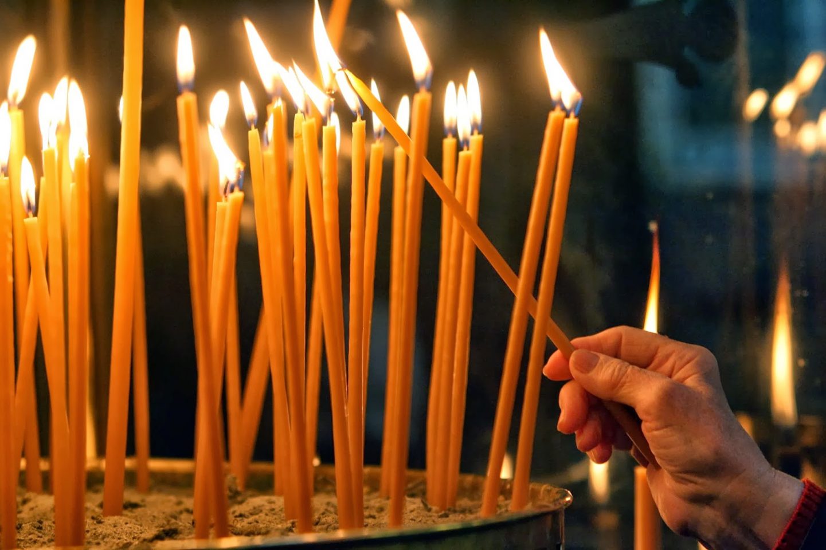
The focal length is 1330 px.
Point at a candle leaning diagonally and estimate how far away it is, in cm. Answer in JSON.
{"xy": [492, 254], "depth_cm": 75.0}
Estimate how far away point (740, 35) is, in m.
1.122
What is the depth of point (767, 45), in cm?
112.1
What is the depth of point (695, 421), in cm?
83.1
